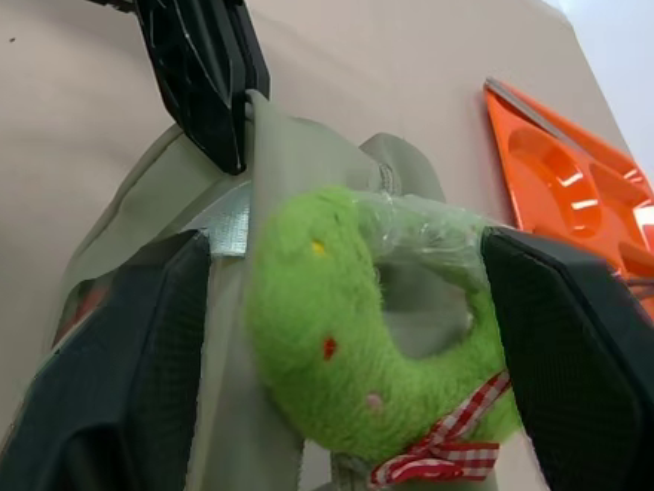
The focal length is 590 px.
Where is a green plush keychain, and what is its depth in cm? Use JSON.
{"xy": [335, 372], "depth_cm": 10.1}
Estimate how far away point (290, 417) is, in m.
0.105
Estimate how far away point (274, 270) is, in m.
0.099
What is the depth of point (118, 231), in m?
0.198
